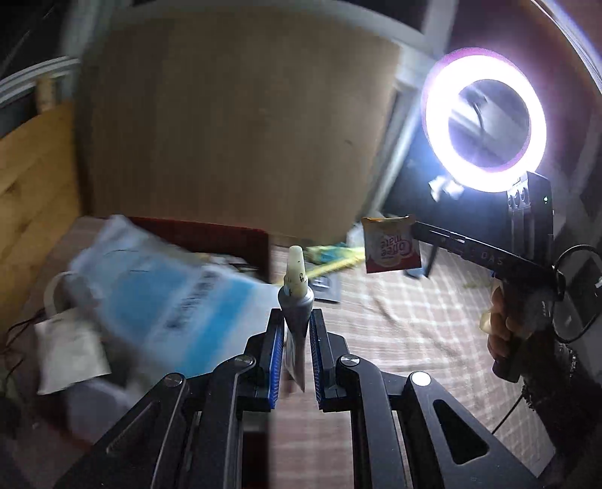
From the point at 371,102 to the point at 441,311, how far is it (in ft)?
1.318

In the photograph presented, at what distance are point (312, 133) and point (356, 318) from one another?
29.1 centimetres

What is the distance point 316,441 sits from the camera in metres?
0.200

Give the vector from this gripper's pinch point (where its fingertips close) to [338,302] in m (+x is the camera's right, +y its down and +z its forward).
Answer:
(0.062, 0.043, 0.221)

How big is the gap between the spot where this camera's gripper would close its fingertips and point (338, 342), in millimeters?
41

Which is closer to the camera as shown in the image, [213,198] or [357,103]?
[357,103]

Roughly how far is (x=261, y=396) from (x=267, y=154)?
334 mm

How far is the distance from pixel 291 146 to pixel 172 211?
238mm

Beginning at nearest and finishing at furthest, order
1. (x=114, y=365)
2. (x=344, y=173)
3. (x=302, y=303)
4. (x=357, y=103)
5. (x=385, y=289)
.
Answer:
(x=302, y=303), (x=114, y=365), (x=357, y=103), (x=344, y=173), (x=385, y=289)

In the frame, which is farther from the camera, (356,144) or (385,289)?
(385,289)

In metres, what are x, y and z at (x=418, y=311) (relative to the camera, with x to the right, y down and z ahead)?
(0.222, 0.108, 0.378)

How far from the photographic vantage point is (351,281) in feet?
1.297

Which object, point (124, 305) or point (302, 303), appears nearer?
point (302, 303)

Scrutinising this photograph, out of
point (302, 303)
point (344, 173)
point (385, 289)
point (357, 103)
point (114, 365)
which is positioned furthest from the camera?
point (385, 289)

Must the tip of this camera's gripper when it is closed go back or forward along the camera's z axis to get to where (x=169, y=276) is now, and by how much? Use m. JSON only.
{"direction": "forward", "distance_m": 0.057}

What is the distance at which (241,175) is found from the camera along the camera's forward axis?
0.347 metres

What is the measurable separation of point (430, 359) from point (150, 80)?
0.654 meters

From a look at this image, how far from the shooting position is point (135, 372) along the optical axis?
135 mm

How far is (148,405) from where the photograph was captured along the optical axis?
49 millimetres

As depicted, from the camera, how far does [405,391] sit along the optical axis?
63 mm

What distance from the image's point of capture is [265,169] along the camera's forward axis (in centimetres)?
34.4

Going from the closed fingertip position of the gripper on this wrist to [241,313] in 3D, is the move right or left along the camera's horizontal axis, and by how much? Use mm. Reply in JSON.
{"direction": "left", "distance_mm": 46}

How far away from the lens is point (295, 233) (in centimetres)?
40.6

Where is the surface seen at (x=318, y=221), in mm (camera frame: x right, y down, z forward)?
(35, -53, 395)

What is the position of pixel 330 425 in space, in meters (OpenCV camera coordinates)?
(0.038, 0.206, 0.218)

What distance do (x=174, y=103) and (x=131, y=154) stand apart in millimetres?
122

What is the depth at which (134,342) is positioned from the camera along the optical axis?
14.2 centimetres
